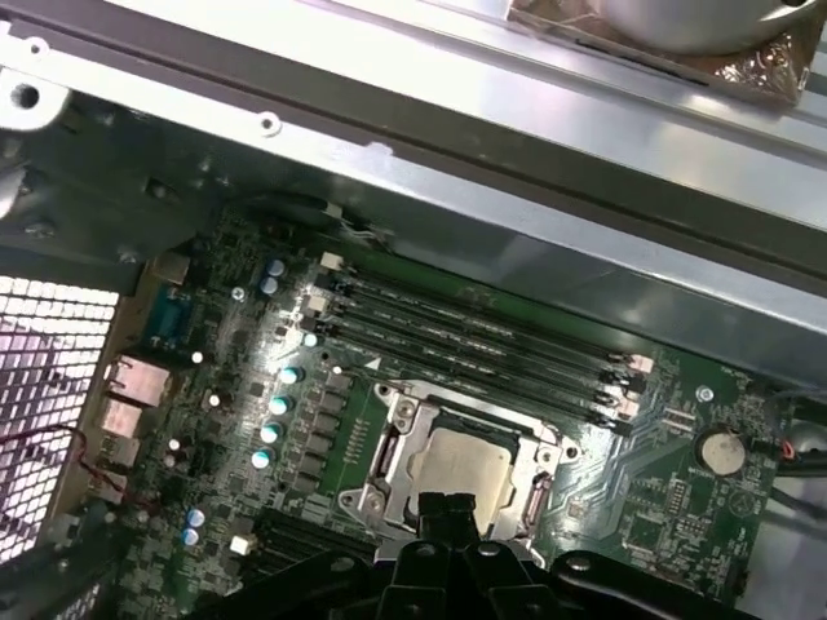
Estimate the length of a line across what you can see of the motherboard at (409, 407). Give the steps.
Real span ≈ 29.0 cm
Edges: (142, 415), (766, 398)
Apparent span = sqrt((766 - 142)^2 + (415 - 398)^2) = 624 px
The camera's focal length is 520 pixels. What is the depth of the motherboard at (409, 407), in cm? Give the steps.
Depth = focal length * real span / apparent span = 520 * 29.0 / 624 = 24.2 cm
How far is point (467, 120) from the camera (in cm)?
9.8
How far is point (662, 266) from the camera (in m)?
0.099
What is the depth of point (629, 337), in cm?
24.3
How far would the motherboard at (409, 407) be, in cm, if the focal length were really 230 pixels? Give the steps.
Depth = focal length * real span / apparent span = 230 * 29.0 / 624 = 10.7 cm
